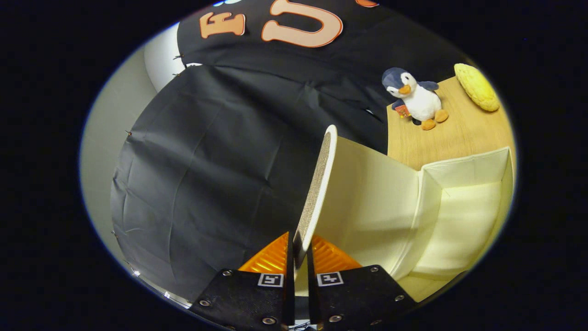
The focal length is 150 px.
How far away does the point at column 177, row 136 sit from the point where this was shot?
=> 0.587m
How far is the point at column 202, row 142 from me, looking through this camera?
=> 0.624m
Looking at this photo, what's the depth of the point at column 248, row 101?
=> 0.684m
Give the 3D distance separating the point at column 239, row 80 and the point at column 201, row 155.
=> 0.512m
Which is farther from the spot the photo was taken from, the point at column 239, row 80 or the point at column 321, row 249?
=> the point at column 239, row 80
